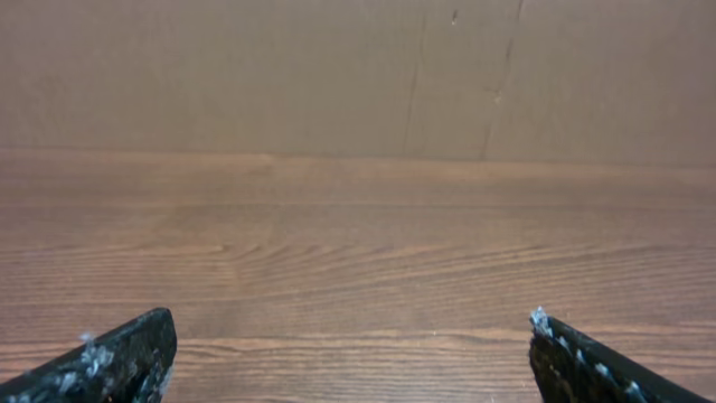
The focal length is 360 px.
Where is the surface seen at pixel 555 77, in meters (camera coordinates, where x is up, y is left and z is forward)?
(0.207, -0.327, 0.601)

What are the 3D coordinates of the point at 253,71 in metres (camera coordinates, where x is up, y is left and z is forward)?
(0.199, 0.161, 0.552)

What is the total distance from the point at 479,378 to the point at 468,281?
11.2 centimetres

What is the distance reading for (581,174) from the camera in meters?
0.635

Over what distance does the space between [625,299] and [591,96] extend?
40.4cm

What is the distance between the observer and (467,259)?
40.7cm

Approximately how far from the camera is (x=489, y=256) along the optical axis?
0.412 meters

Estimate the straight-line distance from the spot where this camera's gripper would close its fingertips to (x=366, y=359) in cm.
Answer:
21.2

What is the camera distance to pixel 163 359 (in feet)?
0.294

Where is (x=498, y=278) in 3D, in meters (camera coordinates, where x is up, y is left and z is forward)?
(-0.080, -0.147, 0.382)

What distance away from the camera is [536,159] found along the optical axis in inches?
26.64

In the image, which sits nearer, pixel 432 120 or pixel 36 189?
pixel 36 189

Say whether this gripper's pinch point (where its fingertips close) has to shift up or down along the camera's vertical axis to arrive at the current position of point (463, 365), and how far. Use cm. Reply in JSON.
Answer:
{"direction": "down", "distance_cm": 9.6}

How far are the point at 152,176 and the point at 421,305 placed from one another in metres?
0.423

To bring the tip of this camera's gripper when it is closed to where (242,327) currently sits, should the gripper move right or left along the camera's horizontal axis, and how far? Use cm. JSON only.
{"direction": "left", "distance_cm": 9.8}

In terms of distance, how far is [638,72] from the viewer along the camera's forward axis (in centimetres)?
60.9

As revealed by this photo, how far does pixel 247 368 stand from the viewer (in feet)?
0.894

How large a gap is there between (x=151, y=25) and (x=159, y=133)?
162mm

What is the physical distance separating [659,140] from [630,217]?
0.936 feet

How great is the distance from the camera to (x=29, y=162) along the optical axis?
0.536 m

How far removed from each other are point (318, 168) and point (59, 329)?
0.376 meters

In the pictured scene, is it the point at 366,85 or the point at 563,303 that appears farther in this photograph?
the point at 366,85

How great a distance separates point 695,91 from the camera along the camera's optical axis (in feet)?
2.087

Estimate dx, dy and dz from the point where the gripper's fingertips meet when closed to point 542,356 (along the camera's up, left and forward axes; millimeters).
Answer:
(-5, -47, -4)

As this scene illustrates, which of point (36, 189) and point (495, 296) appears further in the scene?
point (36, 189)

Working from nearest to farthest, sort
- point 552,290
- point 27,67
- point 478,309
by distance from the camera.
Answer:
1. point 478,309
2. point 552,290
3. point 27,67

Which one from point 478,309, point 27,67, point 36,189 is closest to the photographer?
point 478,309
